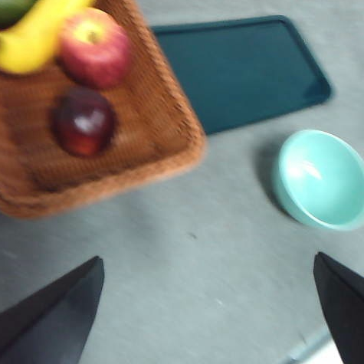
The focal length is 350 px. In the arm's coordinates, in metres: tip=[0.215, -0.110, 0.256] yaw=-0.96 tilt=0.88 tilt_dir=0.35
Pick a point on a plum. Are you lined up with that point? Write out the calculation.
Plum: pixel (84, 121)
Where the gripper would land if it went straight down: (137, 325)
Error right in the image: about -0.070 m
Error up in the image: about 0.160 m
Image right, in the arm's axes = (cos(yaw), sin(yaw)) = (cos(-0.96), sin(-0.96)) = (0.574, -0.819)
Image up, in the arm's axes = (-sin(yaw), cos(yaw)) = (0.819, 0.574)
Move = error right * image right + error up * image up = -0.070 * (0.574, -0.819) + 0.160 * (0.819, 0.574) = (0.091, 0.149) m
New position = tip + move = (0.215, -0.110) + (0.091, 0.149) = (0.306, 0.039) m
Distance to move = sqrt(0.091^2 + 0.149^2) = 0.175 m
Lined up (within 0.02 m)? 0.175 >= 0.02, so no
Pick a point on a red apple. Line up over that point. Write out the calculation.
Red apple: pixel (95, 48)
Where the gripper would land if it went straight down: (137, 325)
Error right in the image: about -0.071 m
Error up in the image: about 0.239 m
Image right, in the arm's axes = (cos(yaw), sin(yaw)) = (cos(-0.96), sin(-0.96)) = (0.574, -0.819)
Image up, in the arm's axes = (-sin(yaw), cos(yaw)) = (0.819, 0.574)
Move = error right * image right + error up * image up = -0.071 * (0.574, -0.819) + 0.239 * (0.819, 0.574) = (0.155, 0.195) m
New position = tip + move = (0.215, -0.110) + (0.155, 0.195) = (0.370, 0.085) m
Distance to move = sqrt(0.155^2 + 0.195^2) = 0.249 m
Lined up before moving (within 0.02 m)? 0.249 >= 0.02, so no
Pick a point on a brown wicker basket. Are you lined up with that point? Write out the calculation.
Brown wicker basket: pixel (167, 111)
Where the gripper would land if it went straight down: (137, 325)
Error right in the image: about 0.006 m
Error up in the image: about 0.206 m
Image right, in the arm's axes = (cos(yaw), sin(yaw)) = (cos(-0.96), sin(-0.96)) = (0.574, -0.819)
Image up, in the arm's axes = (-sin(yaw), cos(yaw)) = (0.819, 0.574)
Move = error right * image right + error up * image up = 0.006 * (0.574, -0.819) + 0.206 * (0.819, 0.574) = (0.172, 0.113) m
New position = tip + move = (0.215, -0.110) + (0.172, 0.113) = (0.387, 0.003) m
Distance to move = sqrt(0.172^2 + 0.113^2) = 0.206 m
Lined up (within 0.02 m)? 0.206 >= 0.02, so no
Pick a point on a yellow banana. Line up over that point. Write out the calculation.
Yellow banana: pixel (32, 35)
Where the gripper would land if it went straight down: (137, 325)
Error right in the image: about -0.130 m
Error up in the image: about 0.250 m
Image right, in the arm's axes = (cos(yaw), sin(yaw)) = (cos(-0.96), sin(-0.96)) = (0.574, -0.819)
Image up, in the arm's axes = (-sin(yaw), cos(yaw)) = (0.819, 0.574)
Move = error right * image right + error up * image up = -0.130 * (0.574, -0.819) + 0.250 * (0.819, 0.574) = (0.130, 0.250) m
New position = tip + move = (0.215, -0.110) + (0.130, 0.250) = (0.345, 0.140) m
Distance to move = sqrt(0.130^2 + 0.250^2) = 0.282 m
Lined up before moving (within 0.02 m)? 0.282 >= 0.02, so no
